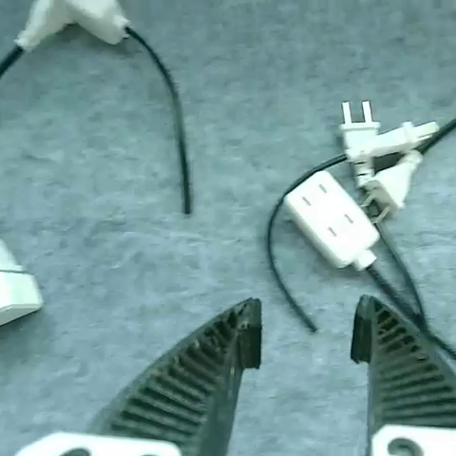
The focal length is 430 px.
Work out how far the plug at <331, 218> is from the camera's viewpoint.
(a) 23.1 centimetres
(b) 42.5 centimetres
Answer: a
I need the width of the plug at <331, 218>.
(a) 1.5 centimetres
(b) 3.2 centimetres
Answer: b
